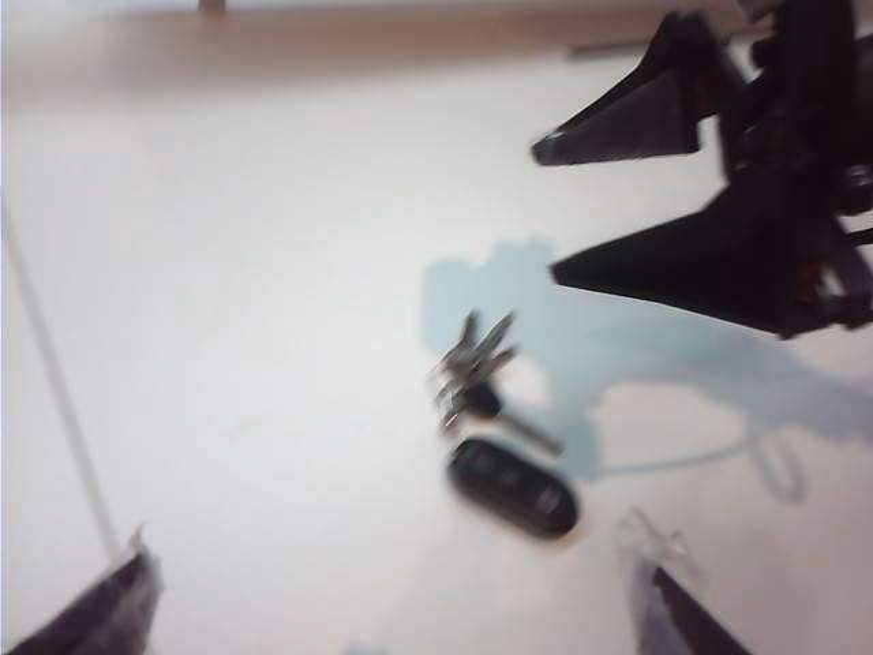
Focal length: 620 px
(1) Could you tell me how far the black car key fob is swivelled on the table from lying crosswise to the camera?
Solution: 27°
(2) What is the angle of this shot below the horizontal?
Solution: 49°
